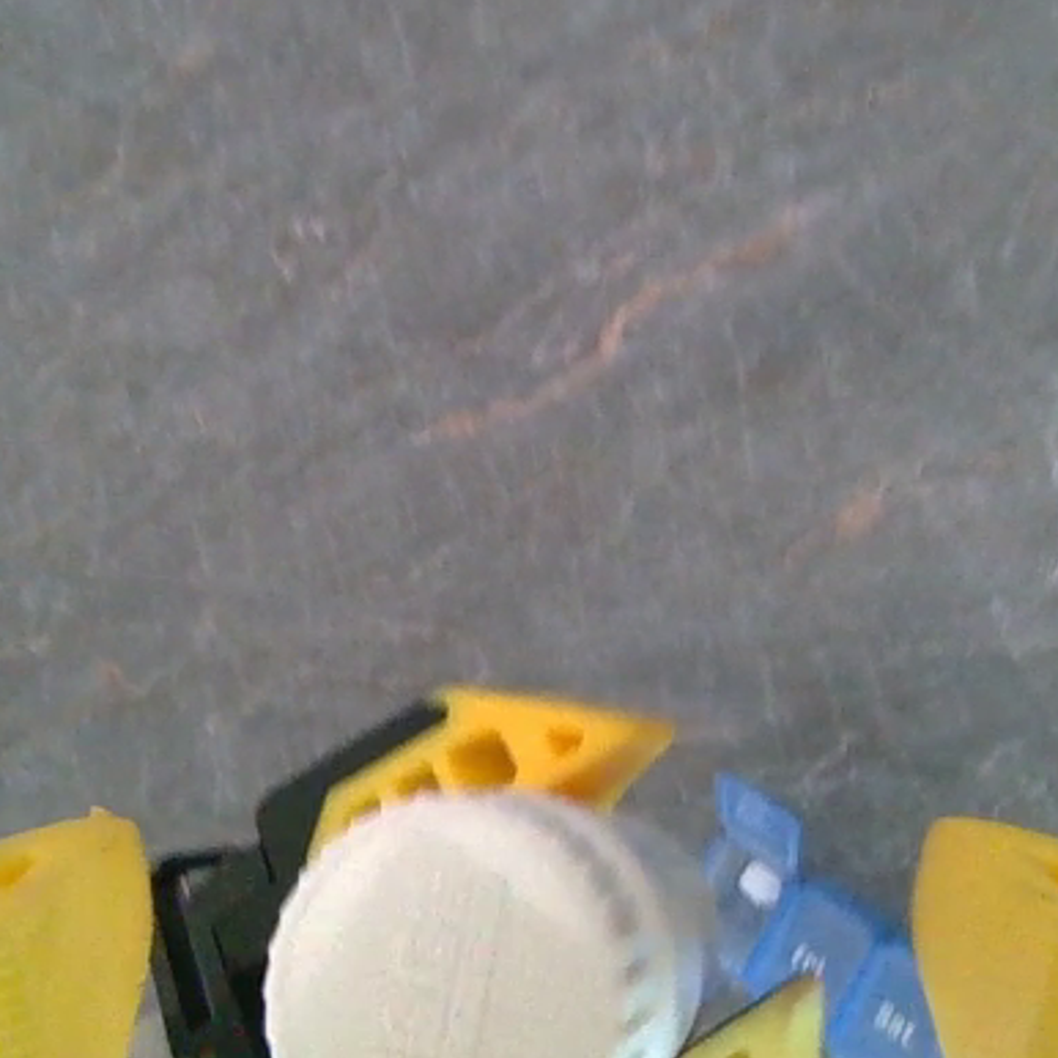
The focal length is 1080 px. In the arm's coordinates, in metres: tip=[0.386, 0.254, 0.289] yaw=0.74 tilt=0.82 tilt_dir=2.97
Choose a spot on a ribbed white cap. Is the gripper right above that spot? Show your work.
Ribbed white cap: pixel (483, 971)
Going straight down, the gripper lands at: (1029, 705)
Gap right in the picture ≈ -0.014 m
Gap up in the picture ≈ -0.014 m
Picture right, in the arm's axes = (cos(yaw), sin(yaw)) = (cos(0.74), sin(0.74)) = (0.738, 0.674)
Picture up, in the arm's axes = (-sin(yaw), cos(yaw)) = (-0.674, 0.738)
Move = gap right × picture right + gap up × picture up = -0.014 × (0.738, 0.674) + (-0.014) × (-0.674, 0.738) = (-0.001, -0.020) m
Goal = tip + move = (0.386, 0.254) + (-0.001, -0.020) = (0.385, 0.234) m
Length of the move = √((-0.001)² + (-0.020)²) = 0.02002 m
Lined up (within 0.02 m)? 0.02002 ≥ 0.02, so no
